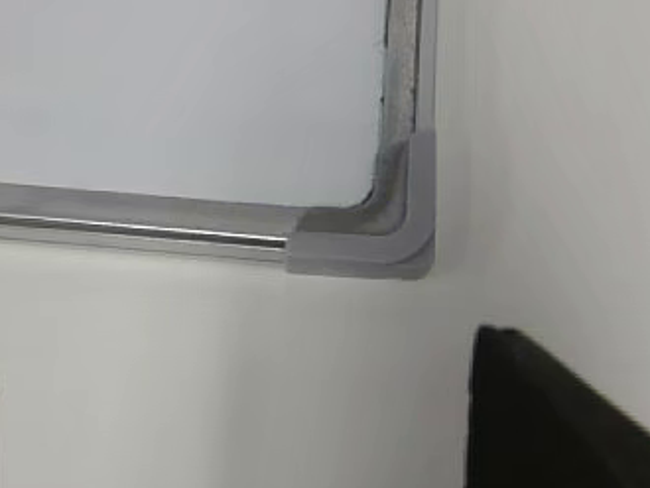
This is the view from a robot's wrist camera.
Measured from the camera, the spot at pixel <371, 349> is 31 cm away.
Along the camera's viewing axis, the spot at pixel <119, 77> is 34 cm out.
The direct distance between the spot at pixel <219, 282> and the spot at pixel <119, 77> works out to 9 cm.
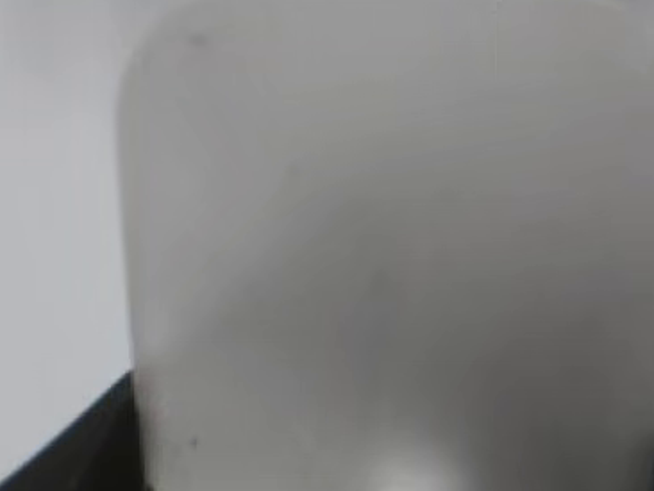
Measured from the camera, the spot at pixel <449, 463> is 10 cm away.
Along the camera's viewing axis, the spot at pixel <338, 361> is 10 cm out.
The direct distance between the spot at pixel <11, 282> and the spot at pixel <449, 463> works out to 15 cm.
